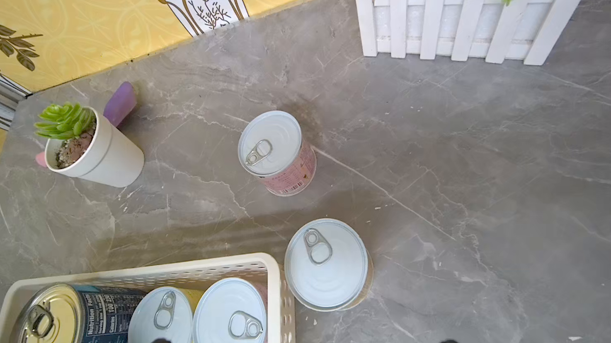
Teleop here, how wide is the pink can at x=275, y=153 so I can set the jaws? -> 7.0 cm.
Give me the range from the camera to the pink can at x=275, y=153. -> 30.5 cm.
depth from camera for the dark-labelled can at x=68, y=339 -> 24.6 cm.
